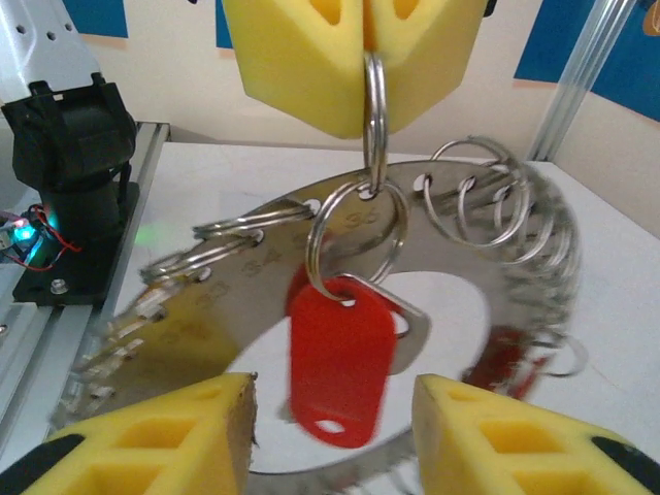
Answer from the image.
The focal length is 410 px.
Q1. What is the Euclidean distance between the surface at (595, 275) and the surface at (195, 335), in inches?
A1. 20.7 in

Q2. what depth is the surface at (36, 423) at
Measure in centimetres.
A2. 25.9 cm

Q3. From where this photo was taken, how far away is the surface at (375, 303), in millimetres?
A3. 91 mm

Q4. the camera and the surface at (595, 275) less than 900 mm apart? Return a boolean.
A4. true

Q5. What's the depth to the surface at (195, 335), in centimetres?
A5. 9.2 cm

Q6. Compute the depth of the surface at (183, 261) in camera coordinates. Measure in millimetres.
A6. 83 mm

